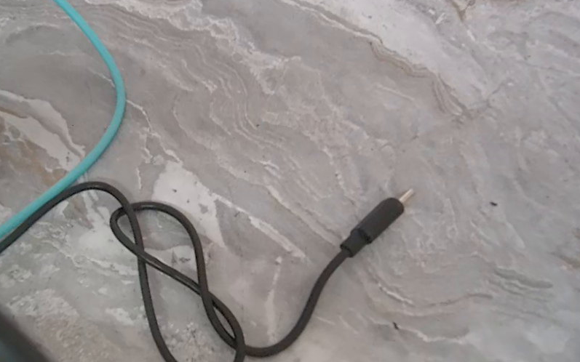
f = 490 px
Comparing how far the point at column 474, row 325 and the point at column 542, row 105 are from the camera, the farther is the point at column 542, row 105.
Comparing how far the point at column 92, row 212 and the point at column 219, row 83 are from the camera, the nearer is the point at column 92, row 212.
The actual distance between the point at column 263, row 163 and the point at column 219, row 83 is close to 4 cm.
In the real scene, the point at column 205, row 38 and the point at column 542, row 105 are separated by 13 cm, point to point.
When the point at column 488, row 359 and the point at column 263, row 163 are compared by distance to the camera, the closer is the point at column 488, row 359.
The point at column 205, row 38 is at a depth of 22 cm.
In the real scene, the point at column 488, row 359 and the point at column 92, row 212 are separated by 14 cm, point to point.
